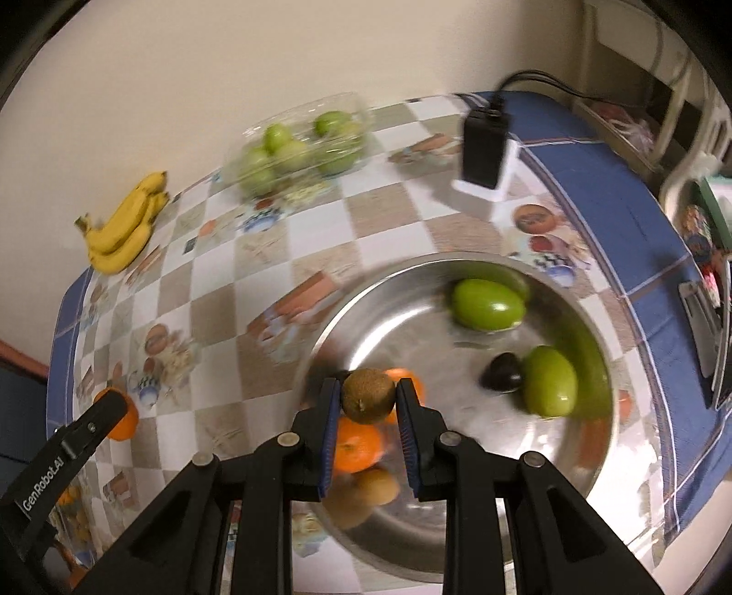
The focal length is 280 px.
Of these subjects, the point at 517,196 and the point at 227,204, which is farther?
the point at 227,204

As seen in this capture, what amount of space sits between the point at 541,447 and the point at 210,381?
29.3cm

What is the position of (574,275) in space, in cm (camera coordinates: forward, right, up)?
(20.2, 19.1, 3.6)

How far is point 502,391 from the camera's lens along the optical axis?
172 mm

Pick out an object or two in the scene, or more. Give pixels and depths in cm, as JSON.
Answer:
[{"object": "dark fruit", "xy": [502, 371], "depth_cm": 17.0}, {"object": "steel bowl", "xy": [366, 311], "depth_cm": 20.8}, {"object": "brown kiwi", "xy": [368, 396], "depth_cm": 11.9}, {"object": "white stand", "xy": [478, 190], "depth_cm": 22.2}]

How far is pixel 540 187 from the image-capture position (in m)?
0.244

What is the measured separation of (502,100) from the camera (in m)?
0.145

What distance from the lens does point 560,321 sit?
176 millimetres

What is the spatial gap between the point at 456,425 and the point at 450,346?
0.196ft

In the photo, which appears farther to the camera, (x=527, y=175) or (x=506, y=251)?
(x=527, y=175)

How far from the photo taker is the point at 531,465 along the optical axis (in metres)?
0.062

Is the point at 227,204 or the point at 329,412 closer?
the point at 329,412

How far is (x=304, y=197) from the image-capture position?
0.981 ft

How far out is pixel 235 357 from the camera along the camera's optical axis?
9.48 inches

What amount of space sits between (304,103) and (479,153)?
30.1cm

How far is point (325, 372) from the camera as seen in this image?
0.654 ft

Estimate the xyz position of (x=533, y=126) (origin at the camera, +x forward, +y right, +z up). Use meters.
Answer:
(0.285, 0.246, 0.275)

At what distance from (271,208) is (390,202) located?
0.459ft
